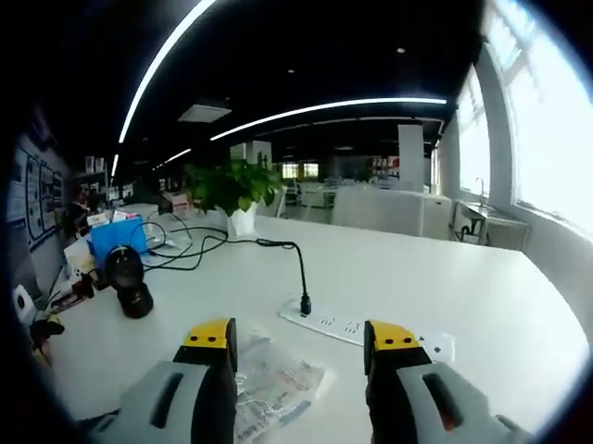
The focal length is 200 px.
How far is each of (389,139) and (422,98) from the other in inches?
86.84

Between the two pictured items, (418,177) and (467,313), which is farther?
(418,177)

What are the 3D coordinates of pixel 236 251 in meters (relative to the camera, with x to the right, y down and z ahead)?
(-0.235, 0.075, 0.607)

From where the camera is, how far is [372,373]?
6.5cm

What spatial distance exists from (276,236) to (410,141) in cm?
484.7

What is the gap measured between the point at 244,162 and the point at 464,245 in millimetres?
904

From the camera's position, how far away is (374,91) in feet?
8.814

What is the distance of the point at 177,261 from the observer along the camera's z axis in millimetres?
508

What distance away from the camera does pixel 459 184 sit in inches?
112.28

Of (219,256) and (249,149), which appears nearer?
(219,256)

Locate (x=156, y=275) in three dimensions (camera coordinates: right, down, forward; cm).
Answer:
(-42.2, 13.0, 41.0)

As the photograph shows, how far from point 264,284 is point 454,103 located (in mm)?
4223

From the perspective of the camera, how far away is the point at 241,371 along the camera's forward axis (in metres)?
0.192

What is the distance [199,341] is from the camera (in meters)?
0.071

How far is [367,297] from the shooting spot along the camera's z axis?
1.169 ft

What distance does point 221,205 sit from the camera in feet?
2.217

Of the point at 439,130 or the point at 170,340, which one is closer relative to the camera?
the point at 170,340

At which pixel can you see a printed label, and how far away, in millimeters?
[273,384], 177 millimeters

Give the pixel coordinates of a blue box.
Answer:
(116,239)

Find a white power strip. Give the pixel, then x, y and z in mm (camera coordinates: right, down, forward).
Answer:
(334, 324), at (40, 155, 289)

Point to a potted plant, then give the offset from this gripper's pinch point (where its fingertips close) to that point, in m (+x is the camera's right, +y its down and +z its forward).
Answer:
(232, 190), offset (-0.283, -0.191, 0.522)
